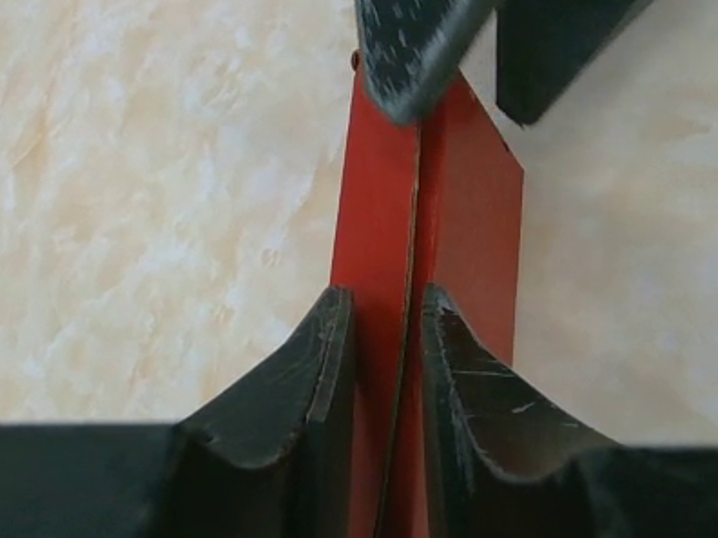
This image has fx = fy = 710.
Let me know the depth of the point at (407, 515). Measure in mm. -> 138 millimetres
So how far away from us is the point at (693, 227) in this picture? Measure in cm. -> 20.0 centimetres
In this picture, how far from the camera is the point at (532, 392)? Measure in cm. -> 9.1 centimetres
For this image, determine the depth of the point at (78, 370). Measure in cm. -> 31.7 centimetres
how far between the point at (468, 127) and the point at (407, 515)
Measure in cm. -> 8.7 centimetres
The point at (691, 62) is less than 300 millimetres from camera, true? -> yes
